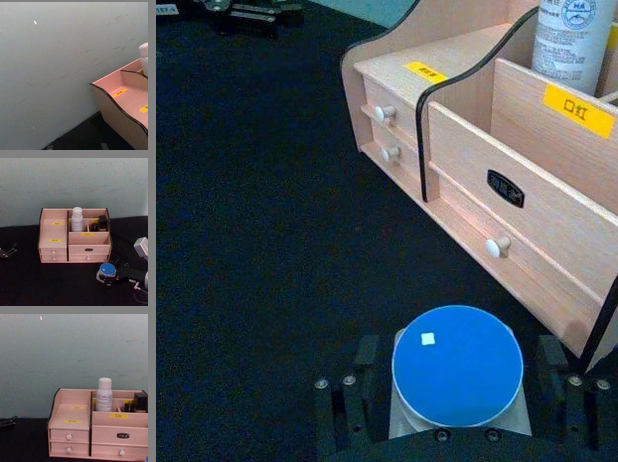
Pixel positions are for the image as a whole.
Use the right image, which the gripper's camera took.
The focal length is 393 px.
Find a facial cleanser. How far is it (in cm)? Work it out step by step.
Pixel: (577, 30)
Opposite edges: (537, 23), (606, 40)
Apparent span = sqrt((606 - 537)^2 + (40 - 23)^2) = 71 px
Actual span ≈ 4.2 cm
Depth = focal length * actual span / apparent span = 393 * 4.2 / 71 = 23.2 cm
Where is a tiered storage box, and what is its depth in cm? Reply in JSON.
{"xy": [543, 198], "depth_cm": 19.8}
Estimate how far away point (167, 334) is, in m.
0.238
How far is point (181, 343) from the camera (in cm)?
23.4
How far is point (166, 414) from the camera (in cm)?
20.4
